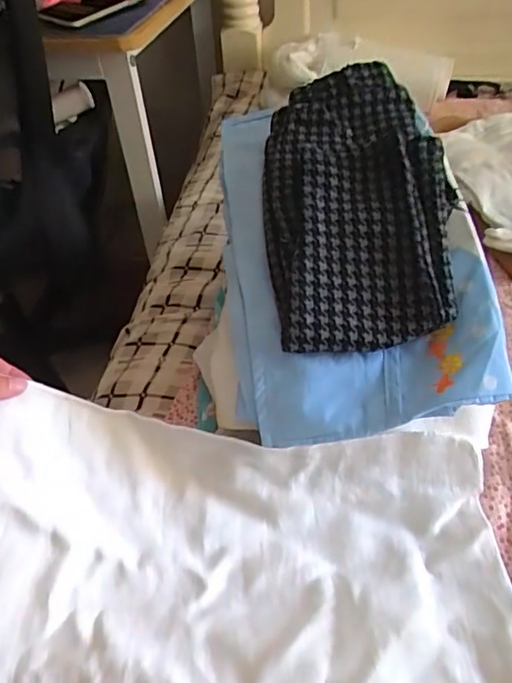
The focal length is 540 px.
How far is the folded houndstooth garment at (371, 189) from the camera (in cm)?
42.1
